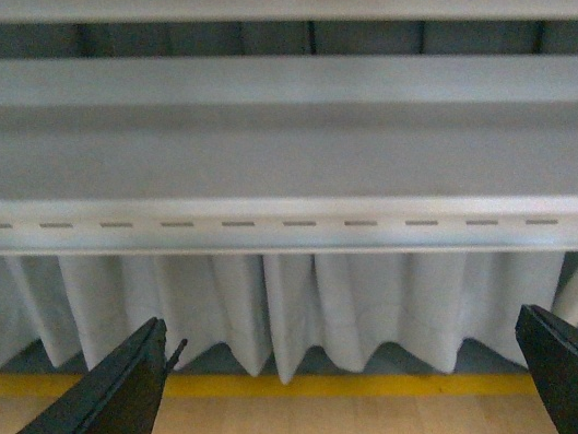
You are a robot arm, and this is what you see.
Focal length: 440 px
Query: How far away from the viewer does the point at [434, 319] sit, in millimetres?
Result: Around 687 mm.
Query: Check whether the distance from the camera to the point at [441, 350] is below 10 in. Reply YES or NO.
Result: NO.
